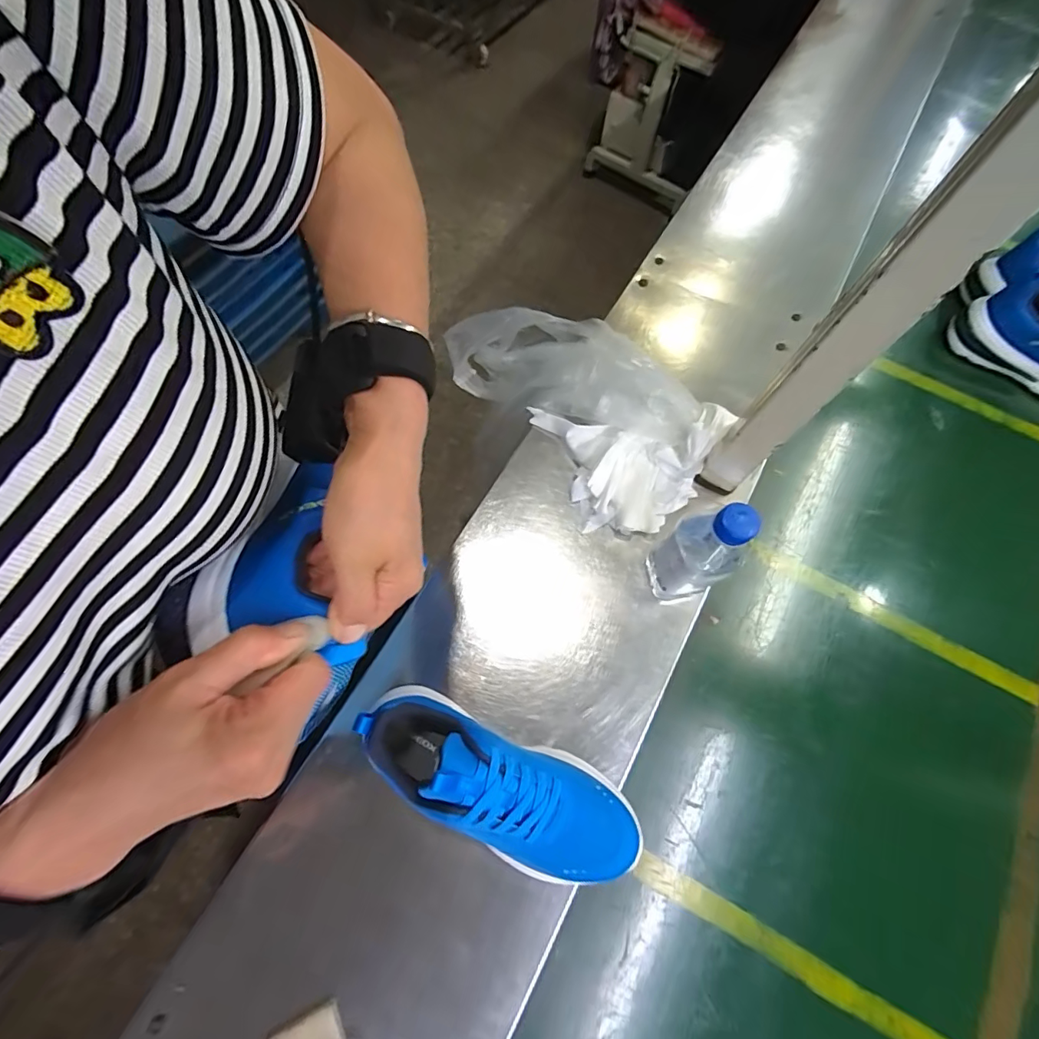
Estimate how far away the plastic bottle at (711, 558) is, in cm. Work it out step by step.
Opposite edges: (650, 584), (759, 513)
Physical size ~ 12.2 cm
Apparent size = sqrt((759 - 650)**2 + (584 - 513)**2) = 130 px
Focal length ~ 480 px
Depth = focal length * physical size / apparent size = 480 * 12.2 / 130 = 45.0 cm
